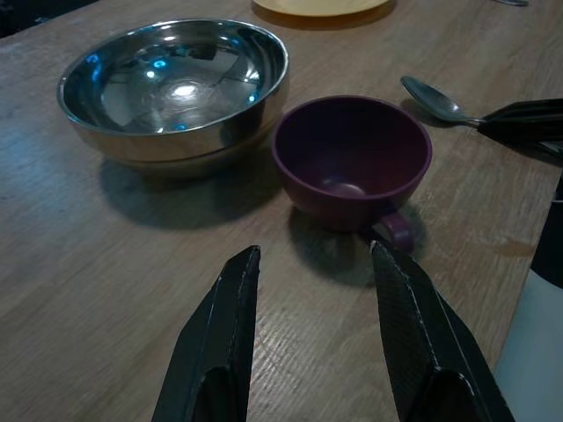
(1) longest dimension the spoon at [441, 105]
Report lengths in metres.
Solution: 0.085 metres
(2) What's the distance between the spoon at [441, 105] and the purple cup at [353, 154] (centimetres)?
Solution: 13.7 centimetres
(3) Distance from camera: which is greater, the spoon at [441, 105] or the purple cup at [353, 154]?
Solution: the spoon
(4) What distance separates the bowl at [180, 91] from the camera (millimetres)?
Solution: 355 millimetres
